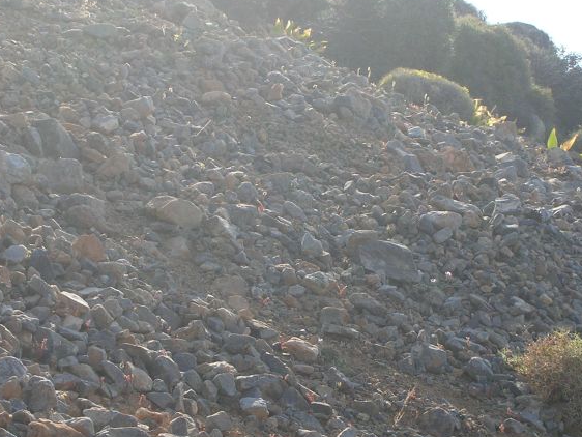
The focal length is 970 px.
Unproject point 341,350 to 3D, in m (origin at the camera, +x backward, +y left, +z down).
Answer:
(-6.60, -0.34, 0.90)

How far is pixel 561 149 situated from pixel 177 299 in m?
9.21

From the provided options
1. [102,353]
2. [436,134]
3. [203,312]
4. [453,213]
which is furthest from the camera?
[436,134]

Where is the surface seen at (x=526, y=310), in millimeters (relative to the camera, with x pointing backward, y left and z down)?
(-8023, -1927, 754)

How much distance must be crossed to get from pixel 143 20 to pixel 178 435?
22.8ft

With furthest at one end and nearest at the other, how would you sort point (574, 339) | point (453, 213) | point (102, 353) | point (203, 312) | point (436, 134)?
point (436, 134), point (453, 213), point (574, 339), point (203, 312), point (102, 353)

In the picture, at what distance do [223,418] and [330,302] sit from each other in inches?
84.4

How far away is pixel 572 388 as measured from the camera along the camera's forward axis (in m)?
6.86

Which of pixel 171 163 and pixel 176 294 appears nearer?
pixel 176 294

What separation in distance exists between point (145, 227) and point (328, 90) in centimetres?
496

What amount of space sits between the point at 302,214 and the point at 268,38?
498 centimetres

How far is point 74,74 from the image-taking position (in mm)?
8508

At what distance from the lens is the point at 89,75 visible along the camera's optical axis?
8.68 m

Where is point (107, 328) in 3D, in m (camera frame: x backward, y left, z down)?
(-5.39, 1.04, 0.62)

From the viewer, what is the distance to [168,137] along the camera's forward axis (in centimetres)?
833

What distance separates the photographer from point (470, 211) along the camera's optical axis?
29.9 feet

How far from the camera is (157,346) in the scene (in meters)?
5.50

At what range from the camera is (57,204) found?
21.6ft

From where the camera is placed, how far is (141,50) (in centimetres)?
972

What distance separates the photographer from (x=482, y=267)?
847 centimetres

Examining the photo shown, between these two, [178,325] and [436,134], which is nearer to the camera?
[178,325]

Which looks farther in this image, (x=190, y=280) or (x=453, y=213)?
(x=453, y=213)

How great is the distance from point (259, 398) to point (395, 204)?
385 cm
